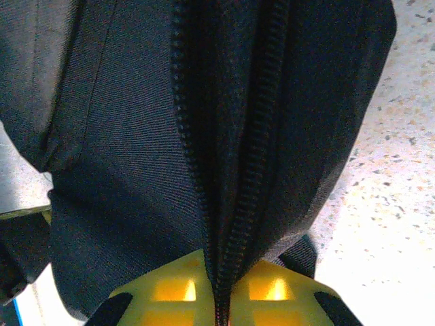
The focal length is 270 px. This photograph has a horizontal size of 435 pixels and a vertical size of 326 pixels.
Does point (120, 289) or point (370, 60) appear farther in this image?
point (370, 60)

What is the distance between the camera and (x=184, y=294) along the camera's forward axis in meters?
0.072

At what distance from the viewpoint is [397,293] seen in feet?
0.443

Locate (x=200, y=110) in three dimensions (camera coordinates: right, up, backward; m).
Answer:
(-0.005, 0.015, -0.071)

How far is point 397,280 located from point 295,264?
0.050 metres

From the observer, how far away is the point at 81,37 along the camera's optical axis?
0.190 meters

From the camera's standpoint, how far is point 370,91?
12.3 cm

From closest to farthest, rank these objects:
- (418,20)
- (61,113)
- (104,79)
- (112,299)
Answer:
1. (112,299)
2. (418,20)
3. (104,79)
4. (61,113)

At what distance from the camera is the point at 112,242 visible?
171mm

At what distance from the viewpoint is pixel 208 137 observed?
7.3 centimetres

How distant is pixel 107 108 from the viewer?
0.185 meters

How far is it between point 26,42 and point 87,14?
0.192 feet

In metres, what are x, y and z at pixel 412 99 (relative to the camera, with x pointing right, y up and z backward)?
(0.089, 0.030, -0.120)

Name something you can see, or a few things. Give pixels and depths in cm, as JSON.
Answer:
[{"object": "zip", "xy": [255, 170], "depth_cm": 7.2}]

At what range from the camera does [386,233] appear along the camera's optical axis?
0.134 m

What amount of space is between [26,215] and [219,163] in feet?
0.719

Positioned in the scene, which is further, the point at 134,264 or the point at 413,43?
the point at 134,264

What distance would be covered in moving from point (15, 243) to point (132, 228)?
0.113 m
